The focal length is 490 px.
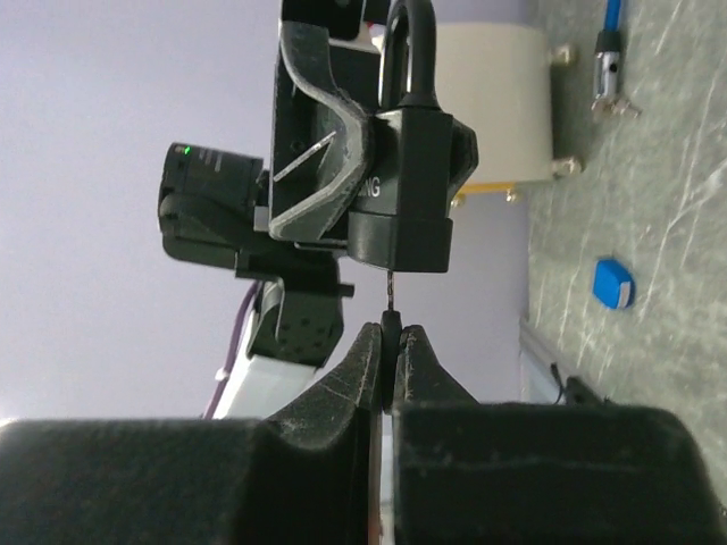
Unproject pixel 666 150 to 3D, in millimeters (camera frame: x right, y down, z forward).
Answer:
(262, -106, 398)

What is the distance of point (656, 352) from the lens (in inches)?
17.47

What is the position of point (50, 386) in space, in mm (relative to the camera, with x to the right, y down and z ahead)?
(-476, 175, 809)

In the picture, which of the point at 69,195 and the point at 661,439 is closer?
the point at 661,439

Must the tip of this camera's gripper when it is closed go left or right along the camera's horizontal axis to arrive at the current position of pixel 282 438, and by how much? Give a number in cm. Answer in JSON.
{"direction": "left", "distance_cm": 1.8}

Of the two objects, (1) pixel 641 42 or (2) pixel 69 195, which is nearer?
(1) pixel 641 42

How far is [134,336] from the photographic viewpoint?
0.795 meters

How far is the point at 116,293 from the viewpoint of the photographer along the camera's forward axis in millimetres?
777

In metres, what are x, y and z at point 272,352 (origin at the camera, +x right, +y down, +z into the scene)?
(-0.062, 0.055, 0.350)

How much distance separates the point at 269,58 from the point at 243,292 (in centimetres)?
34.4

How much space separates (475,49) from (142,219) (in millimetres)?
525

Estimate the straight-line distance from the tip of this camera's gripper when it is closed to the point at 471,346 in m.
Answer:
0.716

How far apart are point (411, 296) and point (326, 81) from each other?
62.1 cm

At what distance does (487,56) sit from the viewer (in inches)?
19.67

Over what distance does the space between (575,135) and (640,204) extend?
0.501 ft

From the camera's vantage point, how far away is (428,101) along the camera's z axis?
0.464ft

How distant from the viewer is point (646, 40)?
40.8cm

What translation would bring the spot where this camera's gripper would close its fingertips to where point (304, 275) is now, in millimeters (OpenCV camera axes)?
(-49, -16, 185)

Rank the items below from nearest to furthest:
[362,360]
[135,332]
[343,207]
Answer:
[362,360]
[343,207]
[135,332]

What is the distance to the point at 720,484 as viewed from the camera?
14.60 inches

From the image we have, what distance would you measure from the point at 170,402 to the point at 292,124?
720mm

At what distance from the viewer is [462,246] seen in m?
0.776

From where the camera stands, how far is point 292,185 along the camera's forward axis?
0.212 metres

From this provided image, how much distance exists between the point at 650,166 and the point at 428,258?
37.9cm

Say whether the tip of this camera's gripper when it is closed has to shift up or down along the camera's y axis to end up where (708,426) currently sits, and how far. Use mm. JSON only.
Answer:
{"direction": "down", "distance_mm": 111}

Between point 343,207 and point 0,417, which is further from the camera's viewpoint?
point 0,417

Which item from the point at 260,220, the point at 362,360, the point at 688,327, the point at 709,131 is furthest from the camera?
the point at 688,327
